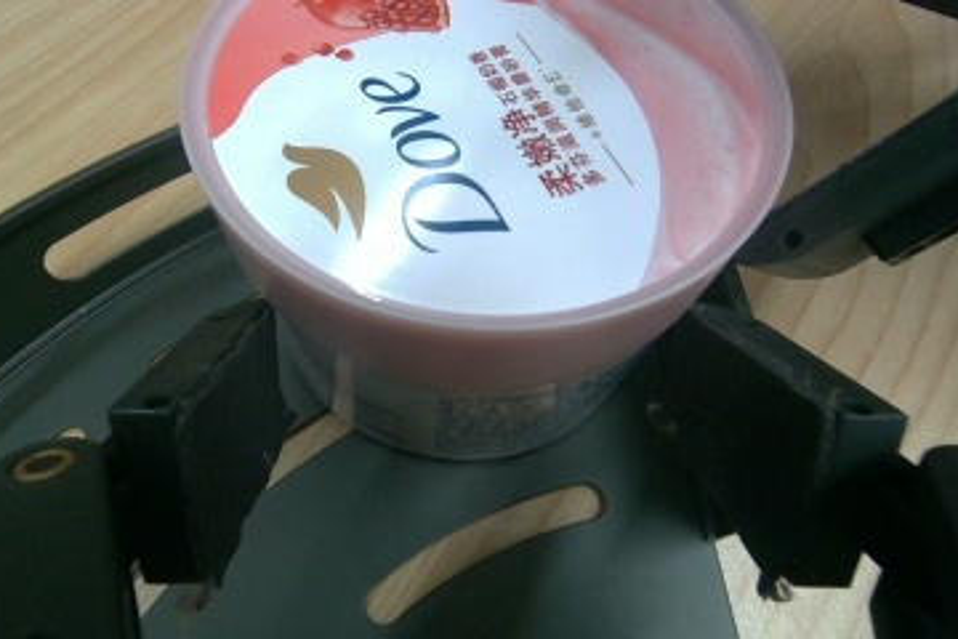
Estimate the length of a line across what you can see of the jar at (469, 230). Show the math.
Real size ≈ 7.2 cm
Edge pixels: (222, 230), (754, 230)
Apparent size = 754 - 222 = 532 px
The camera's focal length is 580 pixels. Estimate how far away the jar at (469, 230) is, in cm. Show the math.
Depth = focal length · real size / apparent size = 580 · 7.2 / 532 = 7.8 cm
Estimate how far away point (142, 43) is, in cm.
21.8
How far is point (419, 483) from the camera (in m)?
0.135
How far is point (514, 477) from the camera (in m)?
0.135
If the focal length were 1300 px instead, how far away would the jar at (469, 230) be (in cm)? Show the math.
Depth = focal length · real size / apparent size = 1300 · 7.2 / 532 = 17.6 cm
